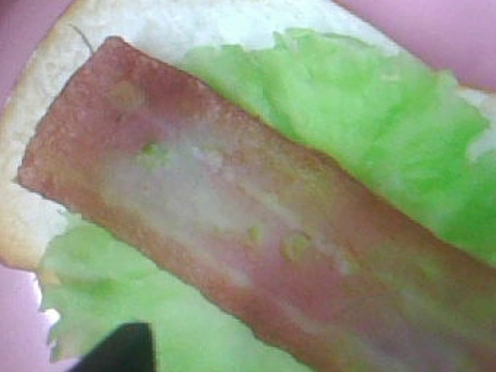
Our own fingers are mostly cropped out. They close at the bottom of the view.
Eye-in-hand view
Prompt: what's the side-to-side gap from the fingers to the bacon strip at (x=237, y=209)
A. 2.1 centimeters to the left B. 2.1 centimeters to the right
Response: A

Prompt: How far should the end effector advance along its axis to be level with the bacon strip at (x=237, y=209)?
A. 2.9 centimeters B. 6.0 centimeters
Response: B

Prompt: How far do you have to raise or lower the gripper, in its own frame, to point straight at the bacon strip at (x=237, y=209)?
Response: 0.2 centimeters up.

